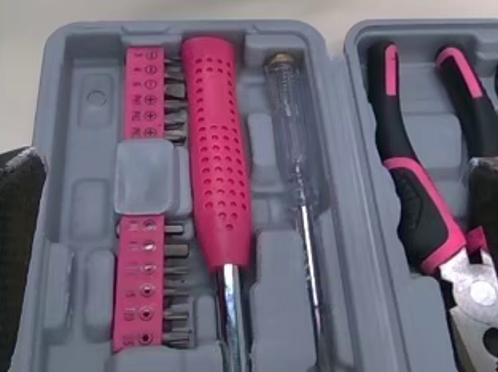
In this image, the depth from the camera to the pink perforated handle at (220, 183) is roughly 23.0 centimetres.
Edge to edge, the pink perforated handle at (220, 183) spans 2.2 centimetres.
